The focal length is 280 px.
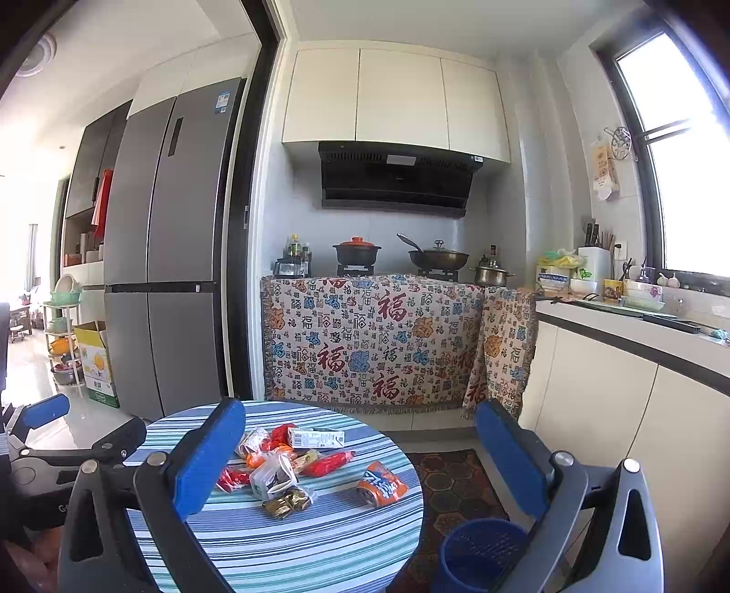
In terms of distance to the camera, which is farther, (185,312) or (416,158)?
(416,158)

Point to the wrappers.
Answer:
(283,465)

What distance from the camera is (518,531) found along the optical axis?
463 millimetres

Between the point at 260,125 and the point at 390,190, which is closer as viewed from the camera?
the point at 260,125

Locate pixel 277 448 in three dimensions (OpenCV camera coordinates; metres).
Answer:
(-0.165, 0.264, 0.503)

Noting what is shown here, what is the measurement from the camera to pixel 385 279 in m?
1.14

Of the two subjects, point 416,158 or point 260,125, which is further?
point 416,158

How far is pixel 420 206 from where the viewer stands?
1.60 meters

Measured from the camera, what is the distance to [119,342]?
1092 millimetres

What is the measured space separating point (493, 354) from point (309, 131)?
1.36 meters

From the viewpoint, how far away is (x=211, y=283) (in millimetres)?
1060

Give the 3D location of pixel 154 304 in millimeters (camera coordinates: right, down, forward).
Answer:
(-957, -50, 1061)

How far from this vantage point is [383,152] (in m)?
1.26

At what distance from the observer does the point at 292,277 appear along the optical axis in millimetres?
1212

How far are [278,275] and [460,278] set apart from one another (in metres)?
0.98

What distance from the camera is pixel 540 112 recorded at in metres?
1.01

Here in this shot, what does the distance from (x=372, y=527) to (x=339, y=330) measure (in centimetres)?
82.9

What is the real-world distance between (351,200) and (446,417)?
1271mm
